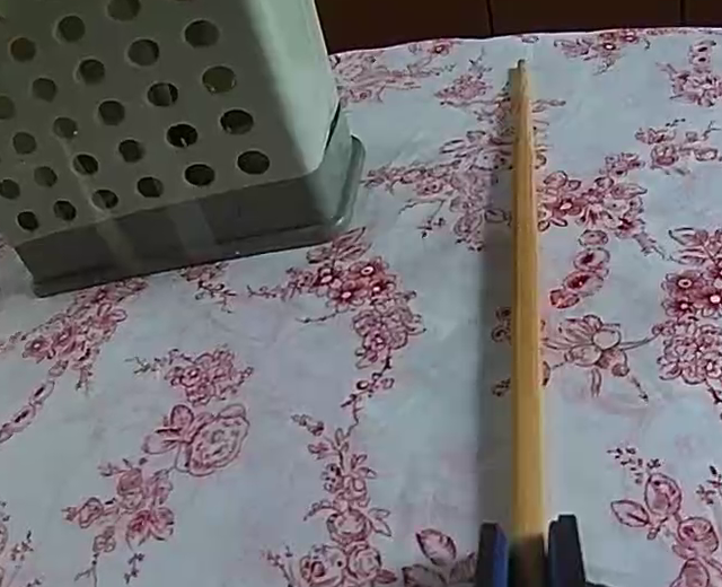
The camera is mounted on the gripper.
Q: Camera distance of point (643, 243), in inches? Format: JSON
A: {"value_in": 6.9}
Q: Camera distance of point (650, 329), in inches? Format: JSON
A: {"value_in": 6.0}
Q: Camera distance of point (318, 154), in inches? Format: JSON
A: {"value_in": 7.8}
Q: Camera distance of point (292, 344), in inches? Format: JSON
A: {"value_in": 7.2}
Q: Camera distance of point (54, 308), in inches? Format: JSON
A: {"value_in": 9.2}
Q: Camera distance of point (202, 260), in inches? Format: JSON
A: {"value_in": 8.7}
